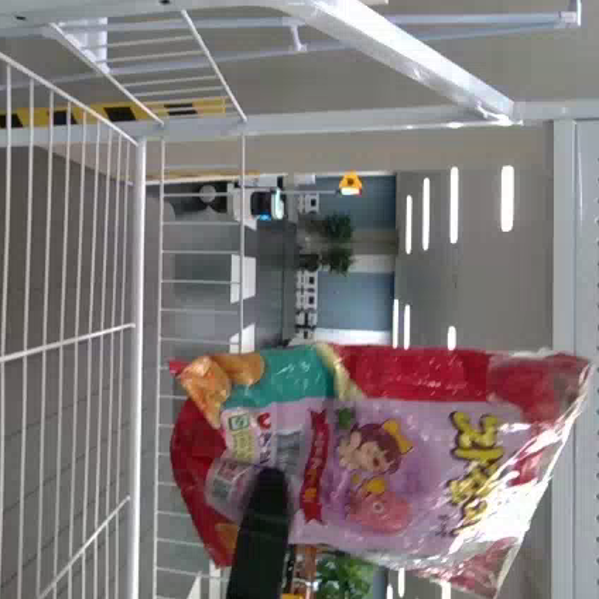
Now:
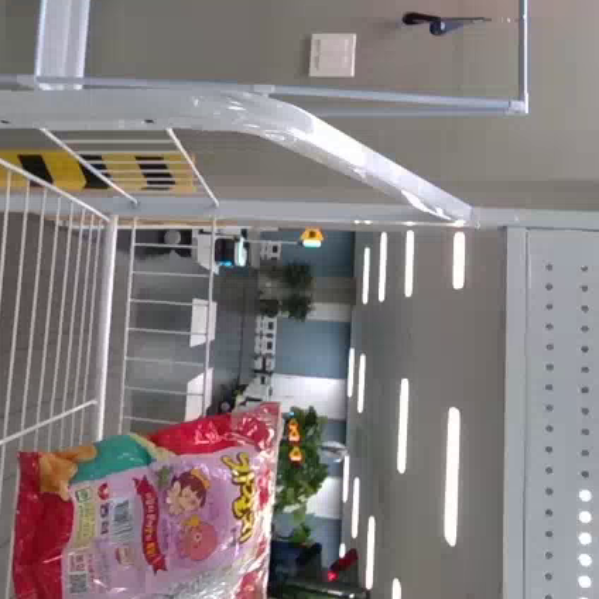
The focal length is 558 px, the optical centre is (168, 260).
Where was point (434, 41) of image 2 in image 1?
out of view
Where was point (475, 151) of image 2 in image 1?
[522, 74]
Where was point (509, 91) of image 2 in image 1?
[559, 2]
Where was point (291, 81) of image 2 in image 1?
hidden
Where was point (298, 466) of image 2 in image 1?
hidden
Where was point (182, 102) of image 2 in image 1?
out of view
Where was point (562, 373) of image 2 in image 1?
out of view
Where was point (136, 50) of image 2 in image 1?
out of view
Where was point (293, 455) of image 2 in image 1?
hidden
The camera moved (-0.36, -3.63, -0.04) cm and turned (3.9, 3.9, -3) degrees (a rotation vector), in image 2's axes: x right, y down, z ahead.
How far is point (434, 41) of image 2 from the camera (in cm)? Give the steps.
In image 1: out of view, so can't triangulate
Estimated depth ≈ 145.0 cm
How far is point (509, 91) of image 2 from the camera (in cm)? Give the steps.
In image 1: (559, 2)
Lens distortion: too large to triangulate
Estimated depth ≈ 139.5 cm
